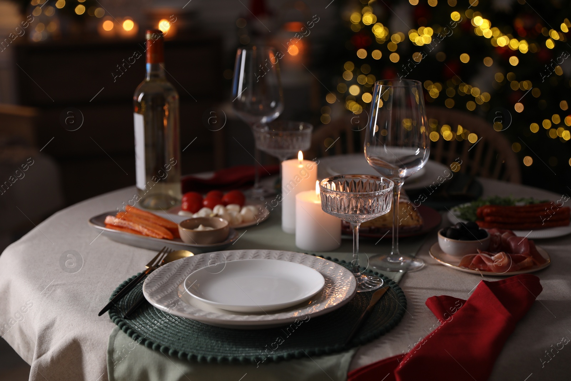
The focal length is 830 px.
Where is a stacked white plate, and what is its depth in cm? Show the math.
Position in the image: (249, 288)
Endpoints: (142, 289), (355, 286)
Size in the image = sqrt((355 - 142)^2 + (289 - 286)^2) = 213 px
Real size ≈ 27.0 cm
Distance = focal length * real size / size in the image = 830 * 27.0 / 213 = 105.2 cm
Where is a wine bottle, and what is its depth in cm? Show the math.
Position in the image: (157, 132)
Endpoints: (153, 29), (158, 208)
Size in the image = sqrt((158 - 153)^2 + (208 - 29)^2) = 179 px
Real size ≈ 30.2 cm
Distance = focal length * real size / size in the image = 830 * 30.2 / 179 = 140.0 cm
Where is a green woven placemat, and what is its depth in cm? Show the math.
Position in the image: (264, 339)
Endpoints: (127, 335), (399, 321)
Size in the image = sqrt((399 - 127)^2 + (335 - 321)^2) = 272 px
Real size ≈ 32.4 cm
Distance = focal length * real size / size in the image = 830 * 32.4 / 272 = 98.9 cm
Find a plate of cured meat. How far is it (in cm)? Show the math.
Position in the image: (498, 256)
Endpoints: (432, 257), (549, 255)
Size in the image = sqrt((549 - 432)^2 + (257 - 255)^2) = 117 px
Real size ≈ 16.5 cm
Distance = focal length * real size / size in the image = 830 * 16.5 / 117 = 117.1 cm
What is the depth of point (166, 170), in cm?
142.9
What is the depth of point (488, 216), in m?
1.326
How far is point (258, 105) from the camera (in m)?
1.637
